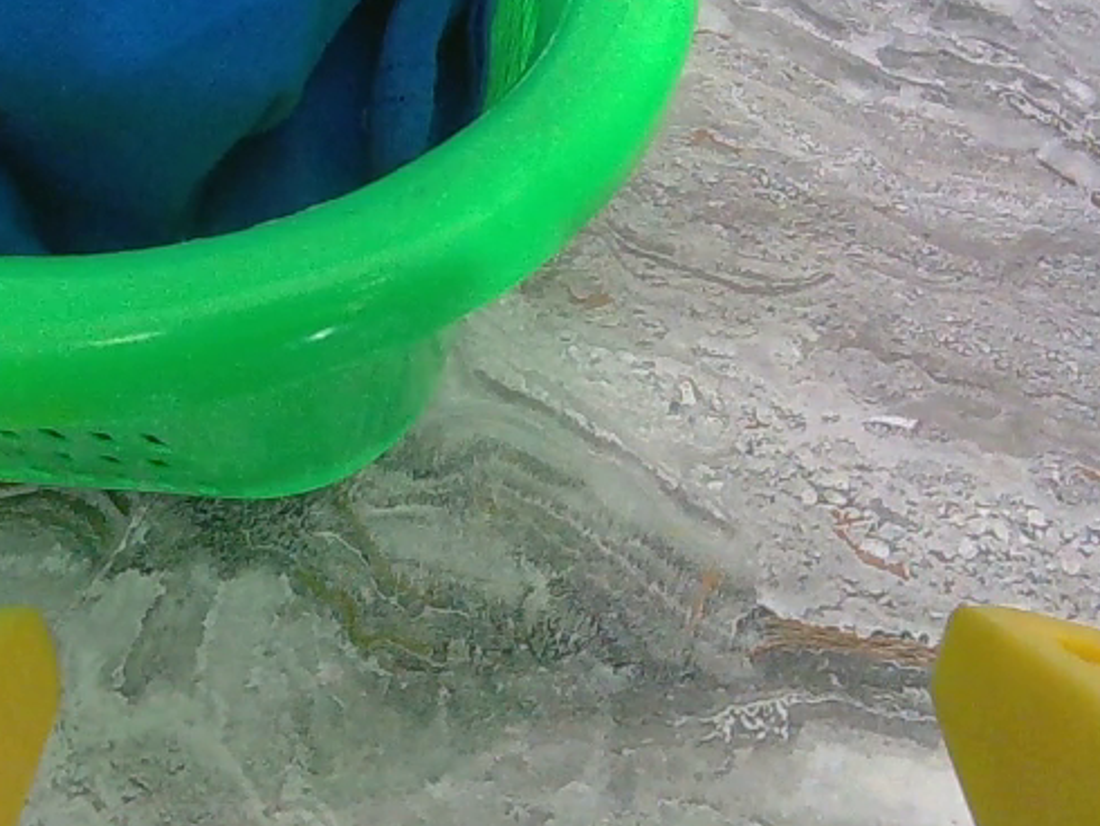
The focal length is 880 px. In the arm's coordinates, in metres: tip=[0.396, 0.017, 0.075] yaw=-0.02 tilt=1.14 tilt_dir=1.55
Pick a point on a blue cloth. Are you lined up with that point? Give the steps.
Blue cloth: at (68, 21)
Where the gripper would land if lowered straight down: (492, 784)
Offset right in the picture ≈ -0.050 m
Offset up in the picture ≈ 0.062 m
Picture right, in the arm's axes = (cos(yaw), sin(yaw)) = (cos(-0.02), sin(-0.02)) = (1.000, -0.020)
Picture up, in the arm's axes = (-sin(yaw), cos(yaw)) = (0.020, 1.000)
Move = offset right · picture right + offset up · picture up = -0.050 · (1.000, -0.020) + 0.062 · (0.020, 1.000) = (-0.049, 0.063) m
Target = tip + move = (0.396, 0.017) + (-0.049, 0.063) = (0.347, 0.080) m
Length of the move = √((-0.049)² + 0.063²) = 0.080 m
Lined up (within 0.02 m)? 0.080 ≥ 0.02, so no
